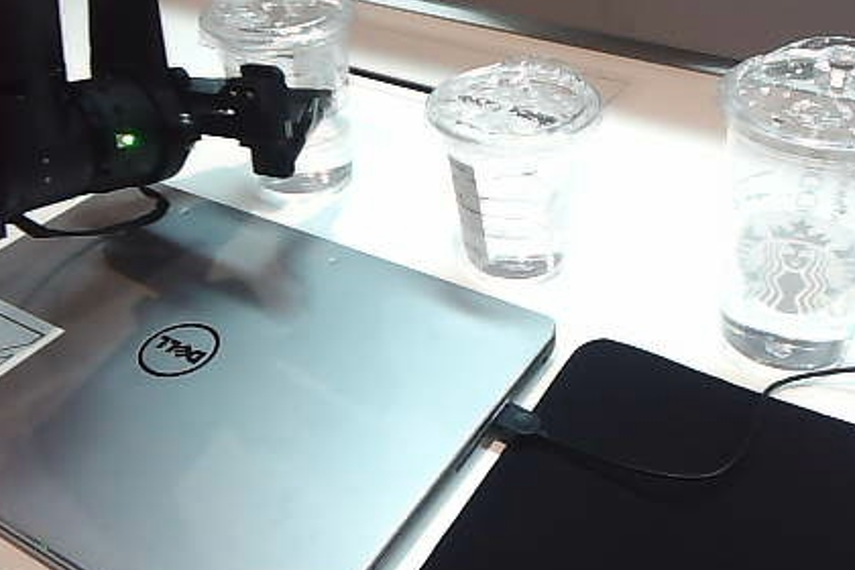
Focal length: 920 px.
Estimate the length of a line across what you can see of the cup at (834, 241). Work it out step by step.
Physical size: about 16.2 cm
Edge pixels: (833, 37), (835, 363)
Apparent size = sqrt((835 - 833)^2 + (363 - 37)^2) = 326 px
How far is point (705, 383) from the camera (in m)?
0.464
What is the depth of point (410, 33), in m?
0.858
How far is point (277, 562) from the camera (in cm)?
37.2
